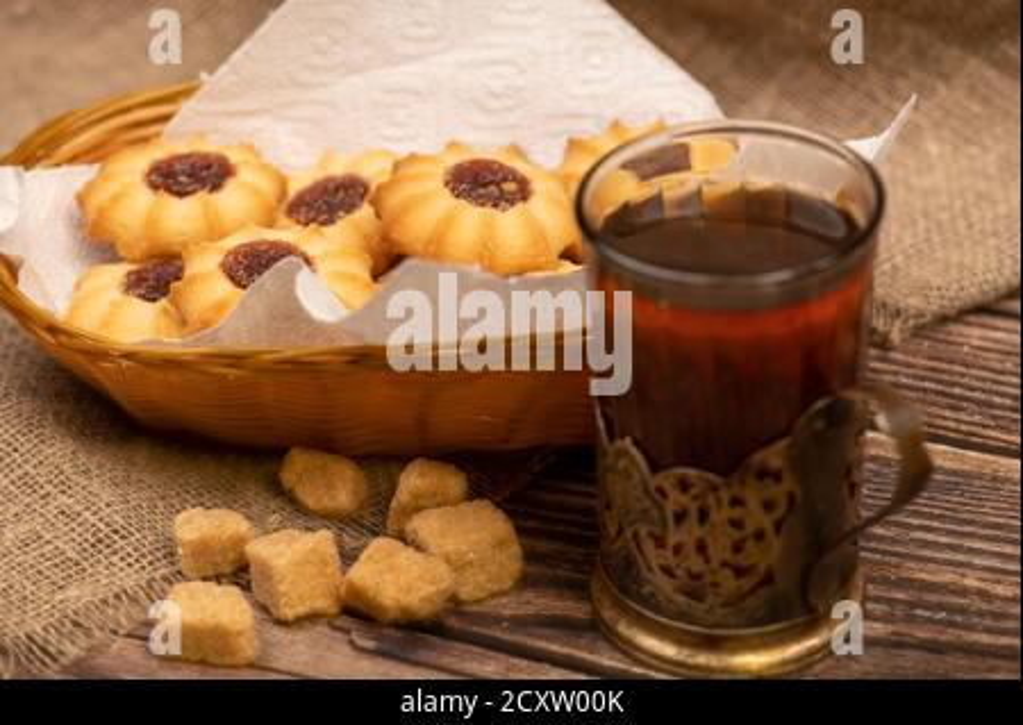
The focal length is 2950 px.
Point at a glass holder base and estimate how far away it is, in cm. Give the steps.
Location: (712, 644)
Opposite edges: (601, 628), (830, 648)
Size in the image = sqrt((830 - 601)^2 + (648 - 628)^2) = 230 px
Actual size ≈ 5.3 cm
Depth = focal length * actual size / size in the image = 2950 * 5.3 / 230 = 68.0 cm
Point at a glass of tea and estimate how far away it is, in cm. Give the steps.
Location: (737, 394)
Opposite edges: (733, 671), (737, 126)
Size in the image = sqrt((737 - 733)^2 + (671 - 126)^2) = 545 px
Actual size ≈ 12.1 cm
Depth = focal length * actual size / size in the image = 2950 * 12.1 / 545 = 65.5 cm
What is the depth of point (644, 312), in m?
0.64
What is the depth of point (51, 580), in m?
0.71
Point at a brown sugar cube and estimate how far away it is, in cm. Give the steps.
Location: (471, 546)
Opposite edges: (421, 512), (517, 578)
Size in the image = sqrt((517 - 421)^2 + (578 - 512)^2) = 116 px
Actual size ≈ 2.8 cm
Depth = focal length * actual size / size in the image = 2950 * 2.8 / 116 = 71.2 cm
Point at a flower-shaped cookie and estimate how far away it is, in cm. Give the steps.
Location: (178, 196)
Opposite edges: (82, 212), (283, 180)
Size in the image = sqrt((283 - 82)^2 + (212 - 180)^2) = 204 px
Actual size ≈ 5.3 cm
Depth = focal length * actual size / size in the image = 2950 * 5.3 / 204 = 76.6 cm
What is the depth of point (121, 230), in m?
0.77
